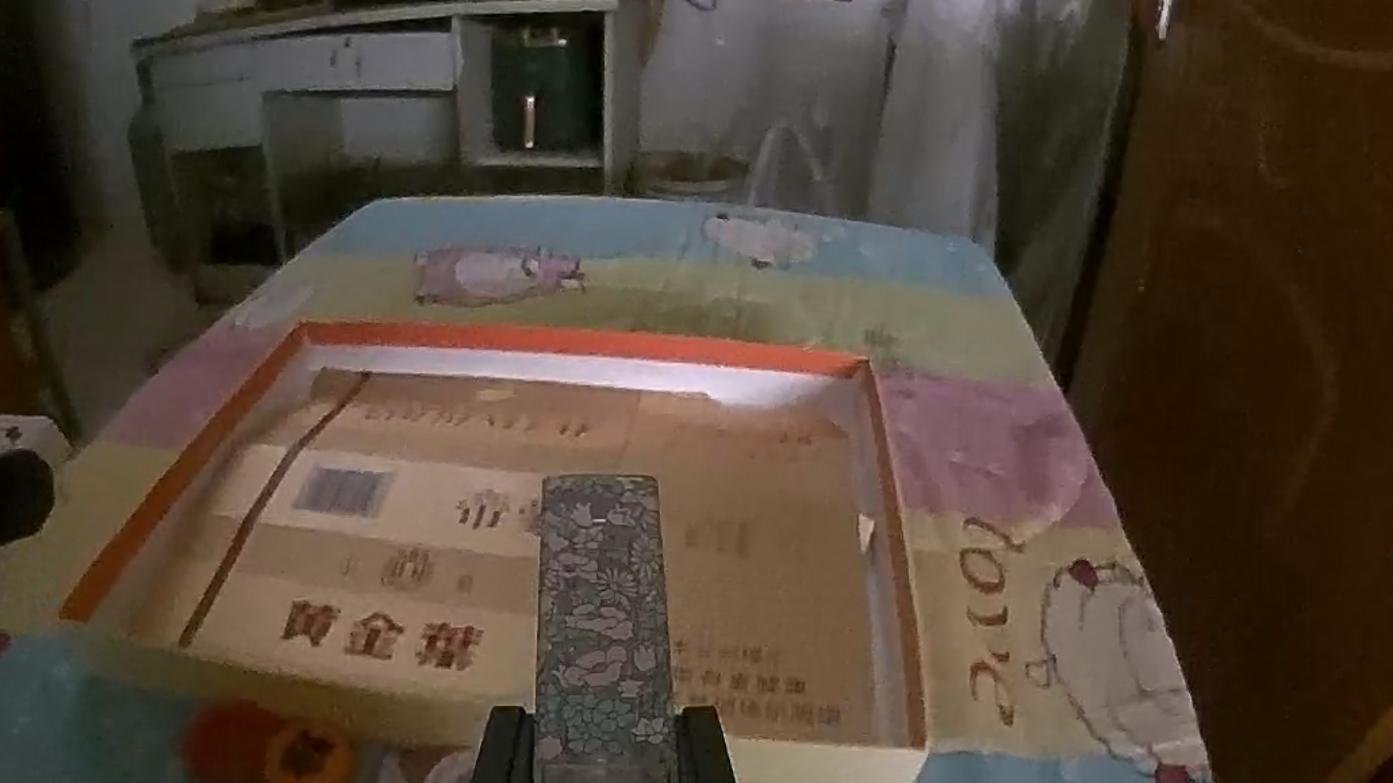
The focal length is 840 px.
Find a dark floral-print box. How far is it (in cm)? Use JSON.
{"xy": [602, 618], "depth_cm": 12.3}
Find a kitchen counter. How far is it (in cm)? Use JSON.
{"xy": [356, 37], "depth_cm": 151.4}
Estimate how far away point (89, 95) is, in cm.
214.4
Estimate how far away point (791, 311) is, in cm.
50.1
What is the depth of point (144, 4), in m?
1.952
